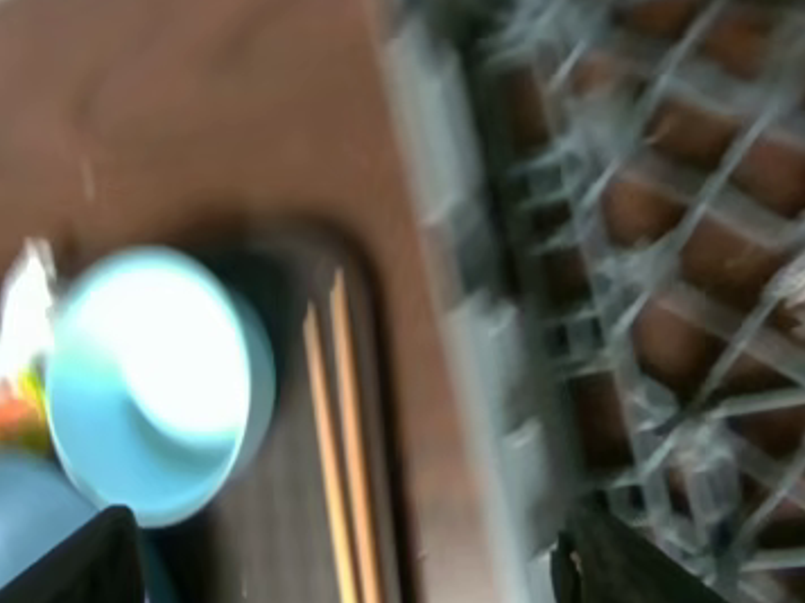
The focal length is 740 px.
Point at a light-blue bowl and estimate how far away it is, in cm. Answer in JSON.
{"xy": [159, 364], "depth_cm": 38.7}
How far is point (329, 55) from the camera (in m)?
0.367
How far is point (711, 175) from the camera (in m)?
0.285
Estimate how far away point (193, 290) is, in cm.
34.4
